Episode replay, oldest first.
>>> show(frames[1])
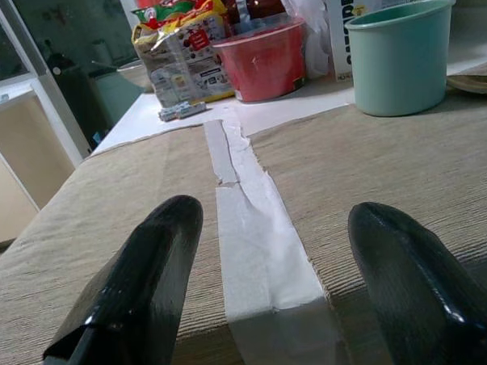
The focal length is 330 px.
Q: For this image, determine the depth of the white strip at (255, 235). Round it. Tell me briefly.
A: Looks like 19 cm.
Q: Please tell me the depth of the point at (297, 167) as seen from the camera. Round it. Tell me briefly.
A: Maybe 24 cm.
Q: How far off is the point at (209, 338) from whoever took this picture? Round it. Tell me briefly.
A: 14 cm from the camera.
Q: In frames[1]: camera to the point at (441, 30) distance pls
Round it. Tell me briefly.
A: About 24 cm.
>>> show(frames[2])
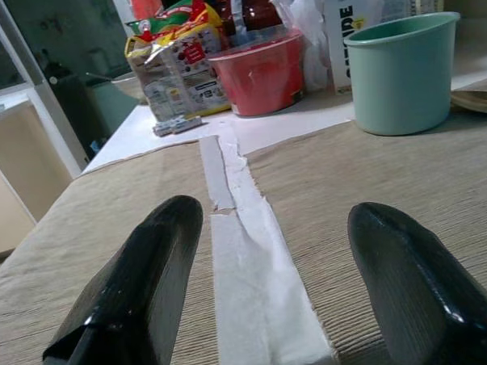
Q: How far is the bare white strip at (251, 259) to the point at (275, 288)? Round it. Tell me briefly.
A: 3 cm or so.
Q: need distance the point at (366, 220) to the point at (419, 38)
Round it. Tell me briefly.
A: ~19 cm
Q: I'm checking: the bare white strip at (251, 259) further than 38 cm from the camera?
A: no
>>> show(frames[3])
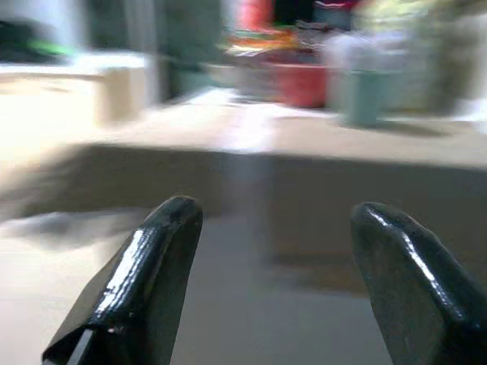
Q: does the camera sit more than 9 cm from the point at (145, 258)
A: no
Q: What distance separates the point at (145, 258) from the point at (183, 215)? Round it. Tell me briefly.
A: Looks like 2 cm.
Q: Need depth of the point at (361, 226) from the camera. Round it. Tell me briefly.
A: Roughly 9 cm.
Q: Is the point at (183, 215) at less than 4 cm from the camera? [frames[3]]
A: no
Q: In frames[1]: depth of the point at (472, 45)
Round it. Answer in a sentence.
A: It's 38 cm away.
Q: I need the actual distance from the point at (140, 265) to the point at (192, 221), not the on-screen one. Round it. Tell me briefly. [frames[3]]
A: ~3 cm
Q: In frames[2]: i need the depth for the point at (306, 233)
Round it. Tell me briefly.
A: Maybe 19 cm.
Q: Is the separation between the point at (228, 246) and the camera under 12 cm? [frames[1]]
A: no
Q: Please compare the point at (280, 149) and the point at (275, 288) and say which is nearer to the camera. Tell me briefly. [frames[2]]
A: The point at (275, 288).
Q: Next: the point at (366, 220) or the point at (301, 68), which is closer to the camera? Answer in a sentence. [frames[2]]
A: The point at (366, 220) is closest.
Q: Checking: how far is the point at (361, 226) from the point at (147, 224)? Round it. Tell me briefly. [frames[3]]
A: Around 6 cm, point to point.
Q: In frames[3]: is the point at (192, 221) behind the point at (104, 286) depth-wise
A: yes
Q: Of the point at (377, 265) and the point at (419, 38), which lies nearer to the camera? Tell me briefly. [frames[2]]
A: The point at (377, 265), it seems.
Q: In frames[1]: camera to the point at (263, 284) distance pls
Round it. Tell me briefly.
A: About 15 cm.
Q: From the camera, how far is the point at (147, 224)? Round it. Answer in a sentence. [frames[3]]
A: It's roughly 8 cm from the lens.
